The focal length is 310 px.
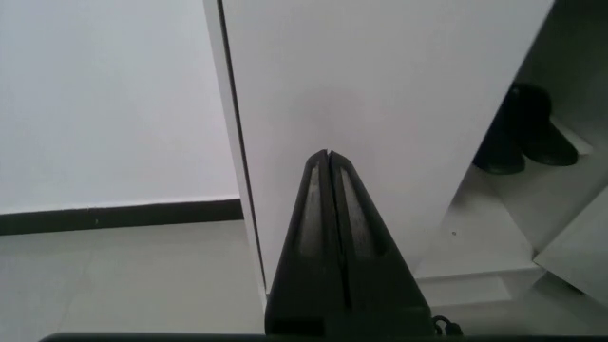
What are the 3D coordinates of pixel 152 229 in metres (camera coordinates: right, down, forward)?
(-0.378, 0.137, 0.775)

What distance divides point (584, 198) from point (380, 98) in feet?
1.453

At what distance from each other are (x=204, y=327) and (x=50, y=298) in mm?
352

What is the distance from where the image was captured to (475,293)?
66.1 cm

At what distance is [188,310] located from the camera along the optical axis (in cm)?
64.3

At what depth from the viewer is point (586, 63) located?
46.6 centimetres

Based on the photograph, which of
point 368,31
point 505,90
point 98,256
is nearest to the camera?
point 368,31

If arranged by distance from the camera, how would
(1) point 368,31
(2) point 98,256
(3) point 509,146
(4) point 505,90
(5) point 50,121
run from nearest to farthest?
(1) point 368,31 < (4) point 505,90 < (3) point 509,146 < (5) point 50,121 < (2) point 98,256

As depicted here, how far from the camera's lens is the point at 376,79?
9.82 inches

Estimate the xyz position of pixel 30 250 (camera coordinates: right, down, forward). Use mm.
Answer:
(-653, 181, 737)

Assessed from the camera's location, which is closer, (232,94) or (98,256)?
(232,94)

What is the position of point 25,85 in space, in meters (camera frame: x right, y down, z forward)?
(-0.473, -0.152, 0.523)

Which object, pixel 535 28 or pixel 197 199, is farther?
pixel 197 199

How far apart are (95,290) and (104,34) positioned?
1.737ft

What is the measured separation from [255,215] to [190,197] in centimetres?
44.8

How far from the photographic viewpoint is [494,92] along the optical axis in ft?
0.910

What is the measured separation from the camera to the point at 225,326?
61.9 cm

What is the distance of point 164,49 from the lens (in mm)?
502

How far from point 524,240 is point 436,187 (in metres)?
0.391

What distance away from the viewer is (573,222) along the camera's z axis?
1.601ft

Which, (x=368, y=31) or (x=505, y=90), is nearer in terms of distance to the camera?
(x=368, y=31)

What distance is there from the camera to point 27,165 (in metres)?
0.633

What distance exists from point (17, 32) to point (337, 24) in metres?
0.535
